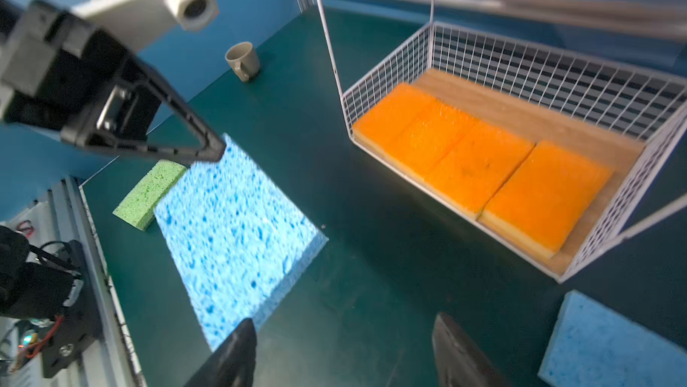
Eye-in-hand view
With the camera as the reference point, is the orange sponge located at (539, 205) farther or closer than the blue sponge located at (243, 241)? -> farther
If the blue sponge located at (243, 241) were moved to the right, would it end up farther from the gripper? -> nope
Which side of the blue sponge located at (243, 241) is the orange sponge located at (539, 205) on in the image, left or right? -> right
